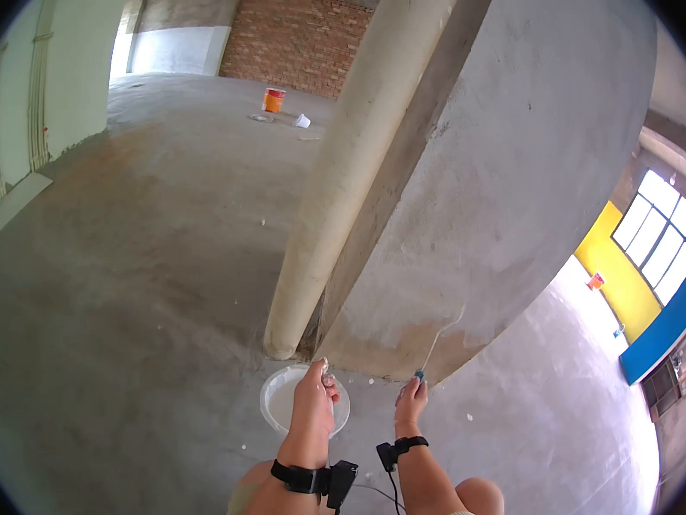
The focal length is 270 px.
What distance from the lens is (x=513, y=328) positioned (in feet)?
4.487

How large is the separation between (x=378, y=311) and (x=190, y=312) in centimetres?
62.6

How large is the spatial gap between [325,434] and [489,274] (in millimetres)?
484

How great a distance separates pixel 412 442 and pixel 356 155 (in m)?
0.532

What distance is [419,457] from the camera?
0.384 metres

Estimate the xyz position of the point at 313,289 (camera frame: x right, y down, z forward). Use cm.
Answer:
(-6.5, 7.1, 58.7)

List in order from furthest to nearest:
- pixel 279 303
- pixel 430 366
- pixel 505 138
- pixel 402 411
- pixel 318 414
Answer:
pixel 430 366
pixel 279 303
pixel 402 411
pixel 505 138
pixel 318 414

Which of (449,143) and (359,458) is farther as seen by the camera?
(359,458)

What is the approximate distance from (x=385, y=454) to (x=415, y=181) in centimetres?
54.7

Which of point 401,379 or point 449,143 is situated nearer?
point 449,143

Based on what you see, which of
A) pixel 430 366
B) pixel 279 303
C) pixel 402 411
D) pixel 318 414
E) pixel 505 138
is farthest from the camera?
pixel 430 366

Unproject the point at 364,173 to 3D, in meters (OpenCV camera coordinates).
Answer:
(0.035, -0.138, 0.420)

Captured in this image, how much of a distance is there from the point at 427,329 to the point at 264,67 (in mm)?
7114

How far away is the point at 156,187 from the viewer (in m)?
1.179

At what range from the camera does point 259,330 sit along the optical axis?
0.833m

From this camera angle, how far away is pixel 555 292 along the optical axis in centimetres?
209.9

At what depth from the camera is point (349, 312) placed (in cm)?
65.6

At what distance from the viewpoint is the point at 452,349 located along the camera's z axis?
72.6 cm

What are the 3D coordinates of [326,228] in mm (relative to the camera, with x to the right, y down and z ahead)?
(-30, -52, 478)

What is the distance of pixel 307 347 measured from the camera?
2.776 ft

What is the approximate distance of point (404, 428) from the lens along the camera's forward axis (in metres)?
0.454

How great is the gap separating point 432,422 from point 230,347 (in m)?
0.759

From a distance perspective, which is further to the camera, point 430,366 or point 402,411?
point 430,366
